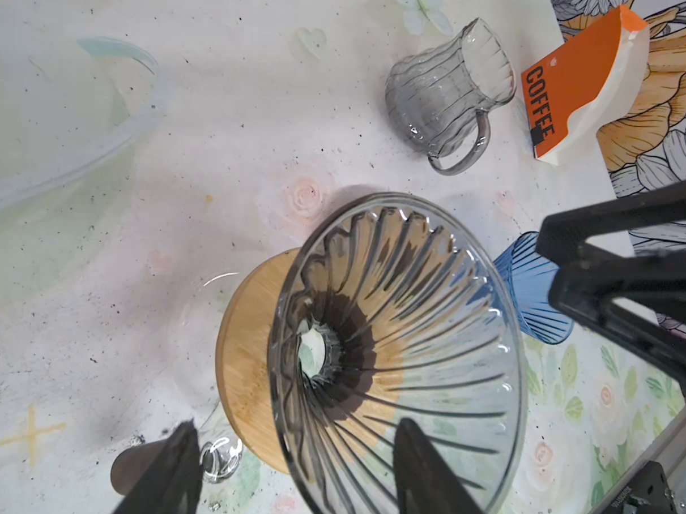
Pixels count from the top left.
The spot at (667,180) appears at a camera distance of 27 inches.
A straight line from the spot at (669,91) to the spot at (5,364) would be 35 inches long.
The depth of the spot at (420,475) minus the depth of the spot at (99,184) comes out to -6 inches.
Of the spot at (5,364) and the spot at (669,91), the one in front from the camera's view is the spot at (5,364).
